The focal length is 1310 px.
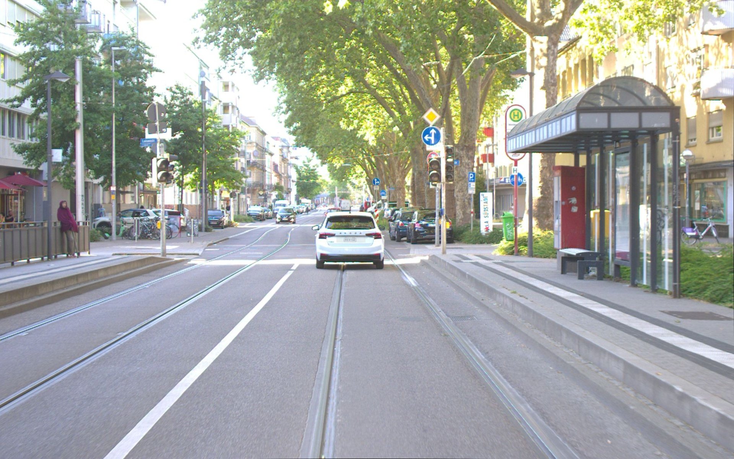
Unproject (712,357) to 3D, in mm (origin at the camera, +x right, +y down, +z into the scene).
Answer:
(2750, 1044, 10371)

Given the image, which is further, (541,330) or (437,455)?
(541,330)

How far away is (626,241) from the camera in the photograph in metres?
21.2

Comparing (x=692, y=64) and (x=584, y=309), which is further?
(x=692, y=64)

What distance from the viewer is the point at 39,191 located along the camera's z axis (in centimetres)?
7029

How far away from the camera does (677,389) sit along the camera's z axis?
8.65 meters

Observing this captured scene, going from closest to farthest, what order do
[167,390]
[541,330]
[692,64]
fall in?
[167,390] < [541,330] < [692,64]

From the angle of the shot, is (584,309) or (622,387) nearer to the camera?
(622,387)

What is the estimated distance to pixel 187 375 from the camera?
38.3 feet

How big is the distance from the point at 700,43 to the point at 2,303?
4848 centimetres

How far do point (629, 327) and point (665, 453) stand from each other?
17.0ft

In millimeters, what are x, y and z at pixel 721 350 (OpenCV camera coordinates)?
(2990, 1047, 10970)

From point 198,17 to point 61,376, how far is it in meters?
51.6

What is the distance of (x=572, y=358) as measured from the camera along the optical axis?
11.9 m

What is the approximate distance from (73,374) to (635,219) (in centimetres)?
1128

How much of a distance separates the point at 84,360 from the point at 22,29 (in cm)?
5321

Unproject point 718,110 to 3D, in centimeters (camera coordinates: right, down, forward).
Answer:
(1570, -503, 5809)

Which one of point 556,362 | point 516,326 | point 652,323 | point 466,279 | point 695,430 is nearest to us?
point 695,430

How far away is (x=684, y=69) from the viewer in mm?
64025

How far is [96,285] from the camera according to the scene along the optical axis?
78.1 ft

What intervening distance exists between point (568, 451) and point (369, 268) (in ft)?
77.3

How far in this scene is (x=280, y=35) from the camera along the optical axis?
50.0 meters

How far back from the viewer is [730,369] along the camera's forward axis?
9.61 meters
